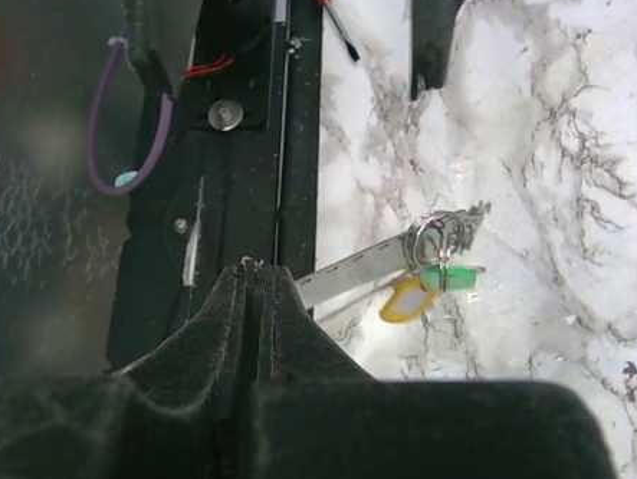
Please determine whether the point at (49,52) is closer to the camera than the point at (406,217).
no
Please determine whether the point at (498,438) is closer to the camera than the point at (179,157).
yes
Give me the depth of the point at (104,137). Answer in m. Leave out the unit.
0.481
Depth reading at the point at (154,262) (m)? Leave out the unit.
0.440
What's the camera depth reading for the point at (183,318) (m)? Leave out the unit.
0.424
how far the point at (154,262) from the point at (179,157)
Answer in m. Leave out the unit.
0.091
